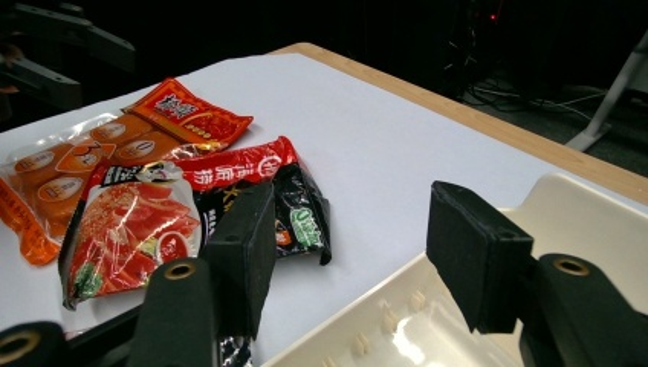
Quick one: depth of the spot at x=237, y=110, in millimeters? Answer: It's roughly 460 millimeters from the lens.
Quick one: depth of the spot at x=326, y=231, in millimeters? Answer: It's roughly 269 millimeters from the lens.
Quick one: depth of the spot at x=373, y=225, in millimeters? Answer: It's roughly 298 millimeters from the lens.
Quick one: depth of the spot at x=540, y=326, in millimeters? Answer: It's roughly 64 millimeters from the lens.
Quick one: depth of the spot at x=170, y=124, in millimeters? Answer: It's roughly 417 millimeters from the lens.
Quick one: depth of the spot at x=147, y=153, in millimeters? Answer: It's roughly 361 millimeters from the lens.
